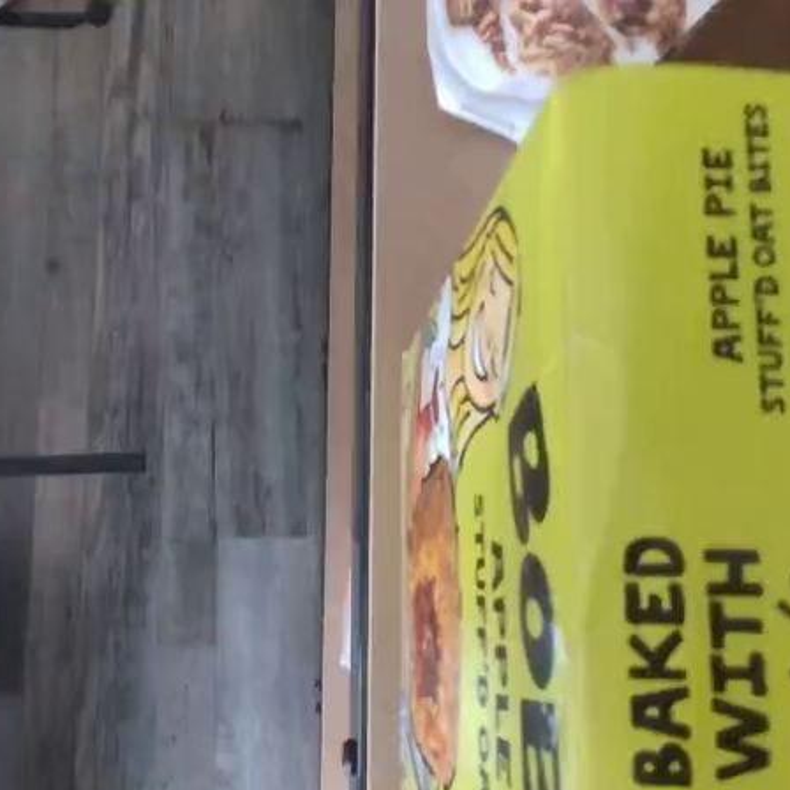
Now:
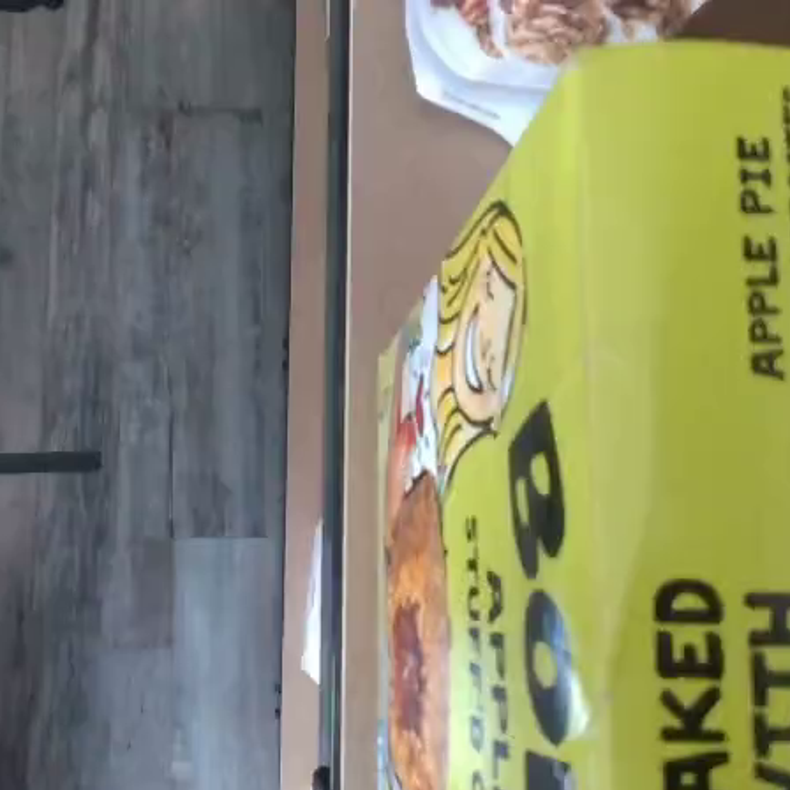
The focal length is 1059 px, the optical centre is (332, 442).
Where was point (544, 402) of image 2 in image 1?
[533, 385]
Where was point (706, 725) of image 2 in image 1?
[668, 665]
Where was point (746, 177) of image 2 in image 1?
[711, 183]
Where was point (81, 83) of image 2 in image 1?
[126, 97]
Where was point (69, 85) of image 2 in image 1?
[114, 99]
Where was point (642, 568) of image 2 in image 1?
[613, 528]
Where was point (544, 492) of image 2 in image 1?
[533, 465]
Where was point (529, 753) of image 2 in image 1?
[524, 701]
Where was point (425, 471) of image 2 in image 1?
[441, 456]
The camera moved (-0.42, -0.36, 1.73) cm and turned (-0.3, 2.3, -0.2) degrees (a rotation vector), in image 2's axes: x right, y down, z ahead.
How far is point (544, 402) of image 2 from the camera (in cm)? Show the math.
Same point in image 1: (533, 385)
Lens distortion: small
Corrected for the turn = (533, 385) rotated by (0.3, -2.3, 0.2) degrees = (490, 380)
Shift in x = 490 − 544 = -54 px
Pixels from centre = 490 − 332 = 158 px
Depth = (focal length × move right − pixels from centre × move ahead) / shift = (1059 × (-0.42) − 158 × 1.73) / (-54) = (-444.78 − 273.34) / (-54) = -718.12 / (-54) = 13.3 cm
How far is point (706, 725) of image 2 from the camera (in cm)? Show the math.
Same point in image 1: (668, 665)
Lens distortion: small
Corrected for the turn = (668, 665) rotated by (0.3, -2.3, 0.2) degrees = (621, 658)
Shift in x = 621 − 706 = -85 px
Pixels from centre = 621 − 332 = 289 px
Depth = (focal length × move right − pixels from centre × move ahead) / shift = (1059 × (-0.42) − 289 × 1.73) / (-85) = (-444.78 − 499.97) / (-85) = -944.75 / (-85) = 11.1 cm
